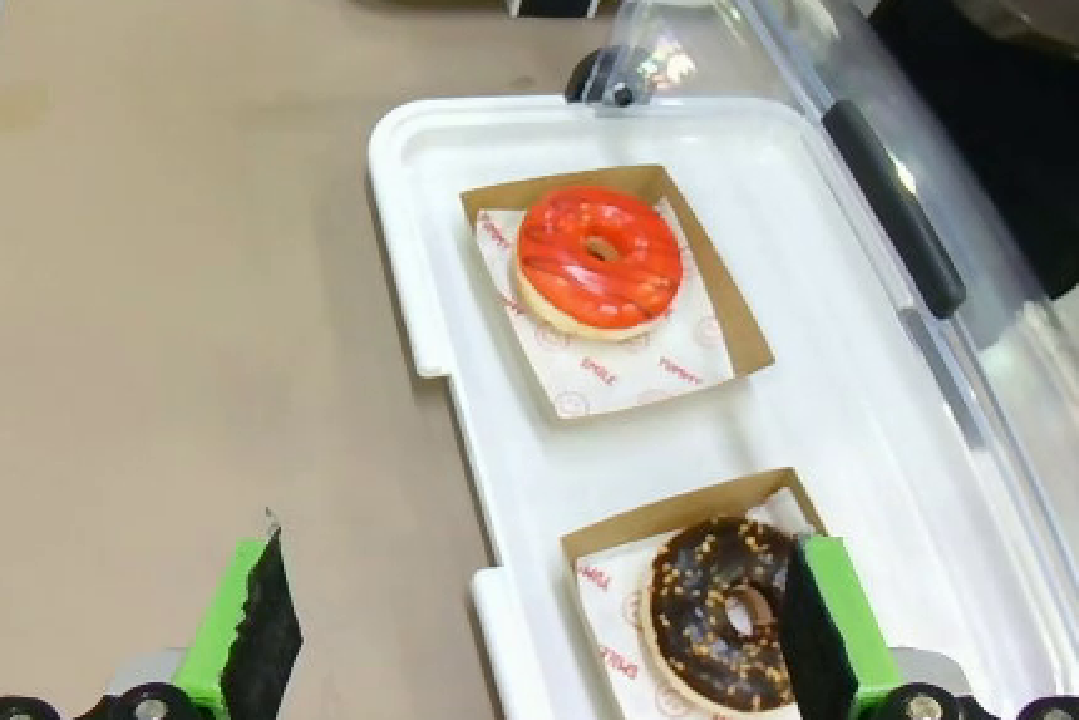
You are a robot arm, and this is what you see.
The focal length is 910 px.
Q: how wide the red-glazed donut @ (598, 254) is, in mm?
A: 87 millimeters
